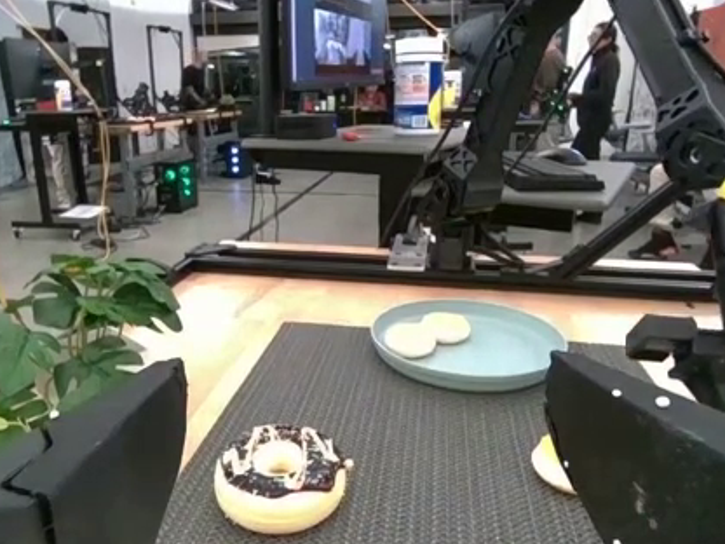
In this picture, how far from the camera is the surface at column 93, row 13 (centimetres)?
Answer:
446.0 centimetres.
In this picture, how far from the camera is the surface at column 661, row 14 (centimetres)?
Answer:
49.3 centimetres.
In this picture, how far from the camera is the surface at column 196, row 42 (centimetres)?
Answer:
494.9 centimetres.
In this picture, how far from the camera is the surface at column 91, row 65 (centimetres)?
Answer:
399.4 centimetres.
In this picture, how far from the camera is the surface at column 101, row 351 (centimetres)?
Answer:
37.9 centimetres.
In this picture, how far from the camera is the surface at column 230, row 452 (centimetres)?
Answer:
35.8 centimetres.
